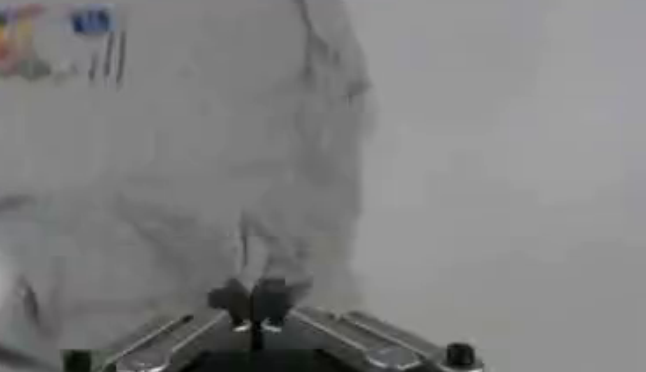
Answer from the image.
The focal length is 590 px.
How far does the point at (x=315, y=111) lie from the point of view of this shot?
Approximately 0.447 m.

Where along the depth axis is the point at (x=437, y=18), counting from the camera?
Around 0.642 m.

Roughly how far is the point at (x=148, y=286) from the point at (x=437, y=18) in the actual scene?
My estimate is 0.475 m.

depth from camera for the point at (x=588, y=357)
The camera is 0.281 m from the point at (x=588, y=357).

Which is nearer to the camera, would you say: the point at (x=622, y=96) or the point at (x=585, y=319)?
The nearer one is the point at (x=585, y=319).

